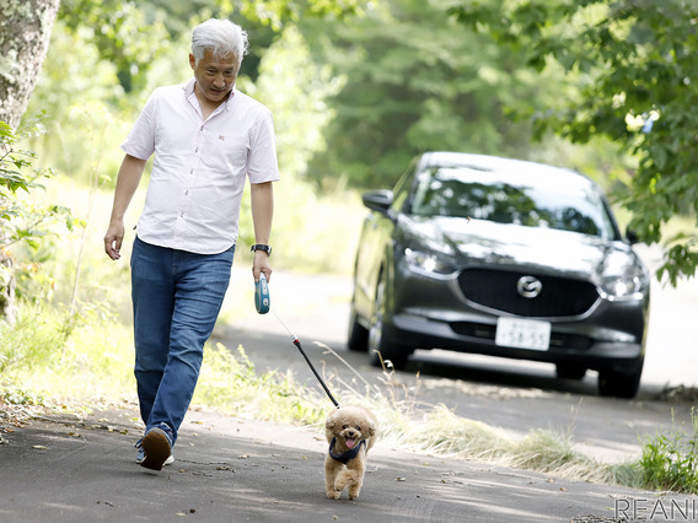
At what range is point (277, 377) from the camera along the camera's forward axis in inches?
685

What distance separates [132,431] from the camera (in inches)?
511

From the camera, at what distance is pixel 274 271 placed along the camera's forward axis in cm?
4051

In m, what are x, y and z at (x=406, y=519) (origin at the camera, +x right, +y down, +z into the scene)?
(0.23, 1.04, 10.16)

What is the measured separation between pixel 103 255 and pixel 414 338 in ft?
12.1

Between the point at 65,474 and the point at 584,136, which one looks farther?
the point at 584,136

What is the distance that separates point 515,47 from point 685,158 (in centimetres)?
405

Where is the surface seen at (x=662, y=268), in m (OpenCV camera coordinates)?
(2.41, 0.05, 19.41)

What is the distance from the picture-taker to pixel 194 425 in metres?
14.0

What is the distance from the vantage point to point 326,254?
43097 millimetres

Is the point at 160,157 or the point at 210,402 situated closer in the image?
the point at 160,157

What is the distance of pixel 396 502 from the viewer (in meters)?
10.9

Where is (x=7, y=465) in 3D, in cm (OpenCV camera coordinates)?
(-143, 86, 1060)

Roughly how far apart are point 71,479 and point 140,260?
3.88 feet

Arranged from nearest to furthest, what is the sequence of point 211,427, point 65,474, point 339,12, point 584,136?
point 65,474
point 211,427
point 584,136
point 339,12

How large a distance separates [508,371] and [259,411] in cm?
896

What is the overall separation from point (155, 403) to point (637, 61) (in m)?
14.1

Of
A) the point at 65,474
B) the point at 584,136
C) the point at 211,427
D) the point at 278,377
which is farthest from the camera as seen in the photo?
the point at 584,136

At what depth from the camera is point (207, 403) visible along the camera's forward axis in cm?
1546

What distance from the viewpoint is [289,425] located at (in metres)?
14.9

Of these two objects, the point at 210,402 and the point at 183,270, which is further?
the point at 210,402

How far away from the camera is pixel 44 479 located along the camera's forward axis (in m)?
10.3

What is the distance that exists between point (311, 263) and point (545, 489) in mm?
30946
